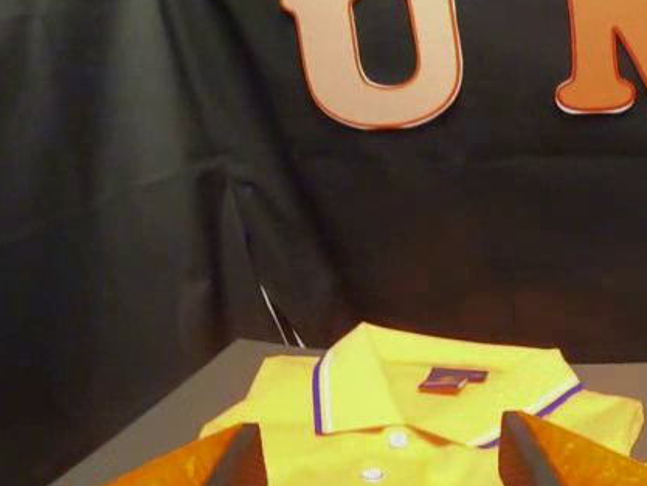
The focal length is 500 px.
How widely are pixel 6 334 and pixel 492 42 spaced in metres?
0.838

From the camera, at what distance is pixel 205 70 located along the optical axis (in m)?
0.825

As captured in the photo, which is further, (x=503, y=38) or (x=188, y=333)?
(x=188, y=333)

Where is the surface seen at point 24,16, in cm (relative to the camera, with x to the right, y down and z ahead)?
(-44.5, -35.7, 54.8)

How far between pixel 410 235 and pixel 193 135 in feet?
1.394

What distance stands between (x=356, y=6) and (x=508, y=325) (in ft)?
2.197

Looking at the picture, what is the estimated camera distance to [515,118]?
0.682 meters

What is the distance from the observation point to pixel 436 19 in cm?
66.6

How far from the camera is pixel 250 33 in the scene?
79.5 cm

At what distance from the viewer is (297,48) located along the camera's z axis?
783 mm

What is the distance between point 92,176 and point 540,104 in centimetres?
67.6

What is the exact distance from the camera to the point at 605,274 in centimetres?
71.2

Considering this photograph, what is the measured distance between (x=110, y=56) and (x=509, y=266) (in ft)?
2.465

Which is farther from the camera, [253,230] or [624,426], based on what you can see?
[253,230]

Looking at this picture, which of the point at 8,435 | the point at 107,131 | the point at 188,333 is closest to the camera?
the point at 8,435

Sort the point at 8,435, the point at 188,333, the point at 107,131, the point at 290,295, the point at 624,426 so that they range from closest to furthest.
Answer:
the point at 624,426 → the point at 8,435 → the point at 107,131 → the point at 188,333 → the point at 290,295

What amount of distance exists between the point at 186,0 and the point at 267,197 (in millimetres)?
448

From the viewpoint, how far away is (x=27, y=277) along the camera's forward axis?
0.599 m

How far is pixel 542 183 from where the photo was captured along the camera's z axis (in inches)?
27.73

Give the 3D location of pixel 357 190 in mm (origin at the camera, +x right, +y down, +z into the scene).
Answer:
(57, -102, 845)

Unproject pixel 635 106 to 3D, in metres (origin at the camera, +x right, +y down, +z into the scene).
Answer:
(0.447, -0.223, 0.594)

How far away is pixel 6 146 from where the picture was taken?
0.565 m

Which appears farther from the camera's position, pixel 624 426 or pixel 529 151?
pixel 529 151
